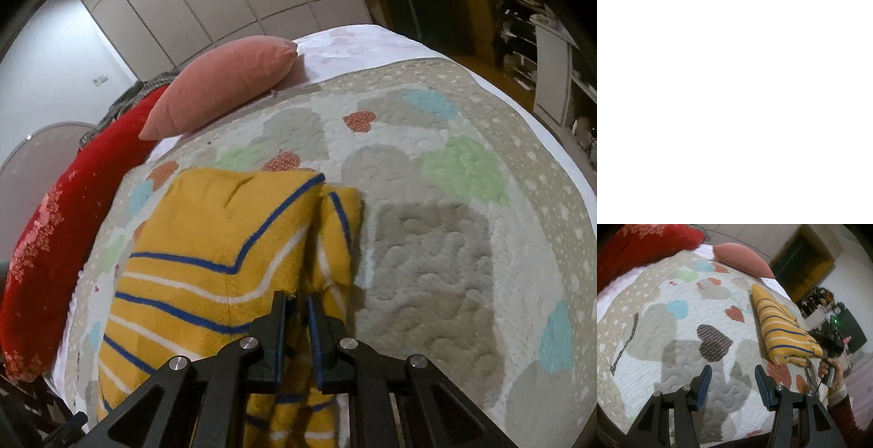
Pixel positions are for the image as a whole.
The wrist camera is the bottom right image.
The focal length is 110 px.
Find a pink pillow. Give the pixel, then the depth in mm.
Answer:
(741,259), 479 mm

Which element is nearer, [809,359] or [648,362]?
[648,362]

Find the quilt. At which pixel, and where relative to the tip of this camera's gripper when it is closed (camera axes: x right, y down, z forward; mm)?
(683,348), offset (-81, -21, 28)

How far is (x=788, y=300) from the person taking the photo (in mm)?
657

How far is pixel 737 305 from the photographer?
1.007ft

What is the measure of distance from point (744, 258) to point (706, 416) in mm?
681

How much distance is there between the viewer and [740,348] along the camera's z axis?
218mm

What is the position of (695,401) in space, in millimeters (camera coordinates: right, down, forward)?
(-28, 45, 63)

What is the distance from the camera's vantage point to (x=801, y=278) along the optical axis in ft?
6.525

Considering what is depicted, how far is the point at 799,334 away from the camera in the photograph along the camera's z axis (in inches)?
9.21

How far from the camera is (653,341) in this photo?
13.5 cm

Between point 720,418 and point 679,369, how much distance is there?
0.309 ft

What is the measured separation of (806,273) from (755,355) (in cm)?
298.7

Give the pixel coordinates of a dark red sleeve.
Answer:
[845,419]

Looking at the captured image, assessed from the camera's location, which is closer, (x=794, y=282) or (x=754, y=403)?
(x=754, y=403)

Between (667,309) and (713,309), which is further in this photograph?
(713,309)

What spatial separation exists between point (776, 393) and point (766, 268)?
681 mm

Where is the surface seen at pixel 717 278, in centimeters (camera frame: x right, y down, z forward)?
(-6.1, -23.7, 35.8)

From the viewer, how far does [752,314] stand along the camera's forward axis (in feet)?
1.048

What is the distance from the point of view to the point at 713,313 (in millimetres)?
240

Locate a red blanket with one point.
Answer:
(639, 242)
